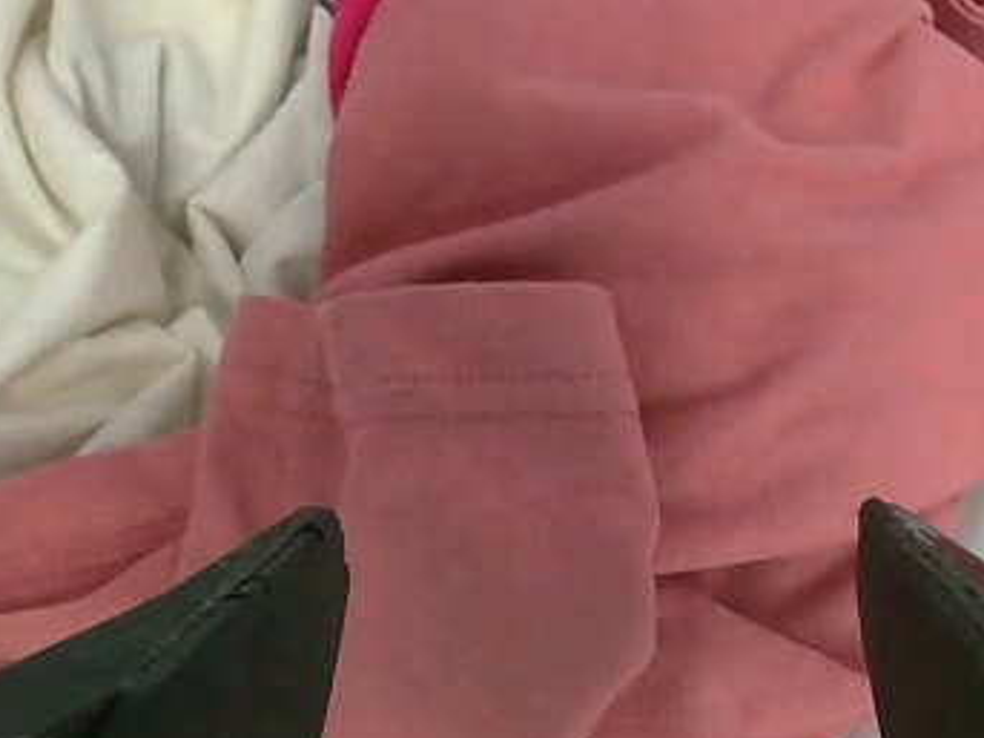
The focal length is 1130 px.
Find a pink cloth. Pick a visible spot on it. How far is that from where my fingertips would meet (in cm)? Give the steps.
Where the fingertips would meet: pixel (595, 534), depth ~ 14.9 cm
Pink cloth: pixel (684, 279), depth ~ 19.0 cm
Forward = object depth - fingertip depth = 19.0 - 14.9 = 4.1 cm
Right of the fingertips ~ 1.5 cm
Down from the fingertips ~ -3.8 cm
Straight-line distance = sqrt(forward**2 + right**2 + down**2) = sqrt(4.1**2 + 1.5**2 + (-3.8)**2) = 5.8 cm
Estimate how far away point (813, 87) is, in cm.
20.9
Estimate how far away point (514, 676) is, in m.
0.17
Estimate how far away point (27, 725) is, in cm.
7.7
